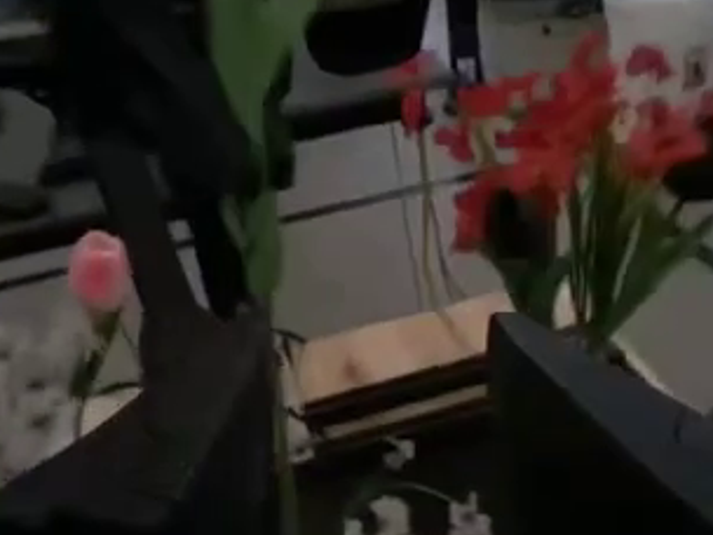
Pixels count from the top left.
Input: What's the distance from my viewpoint to the tulip at pixel column 245, row 45? Use millimetres. Answer in a sentence.
Output: The tulip at pixel column 245, row 45 appears at a camera distance of 198 mm.
Input: Depth-wise, the spot at column 376, row 146 or the spot at column 214, row 123: which comes first? Answer in a sentence.
Output: Of the spot at column 376, row 146 and the spot at column 214, row 123, the one in front from the camera's view is the spot at column 214, row 123.
Input: I'd like the distance from the camera to the spot at column 191, row 367. Use millimetres. Answer in a sentence.
Output: In this image, the depth of the spot at column 191, row 367 is roughly 85 mm.
Input: How far back from the lens is the spot at column 62, row 346? Use millimetres. Answer in a sentence.
Output: In camera coordinates, the spot at column 62, row 346 has a depth of 375 mm.
Input: Nearer to camera: the spot at column 200, row 104, or the spot at column 639, row 158? Answer in a sentence.
Output: Between the spot at column 200, row 104 and the spot at column 639, row 158, the one closer to the camera is the spot at column 200, row 104.
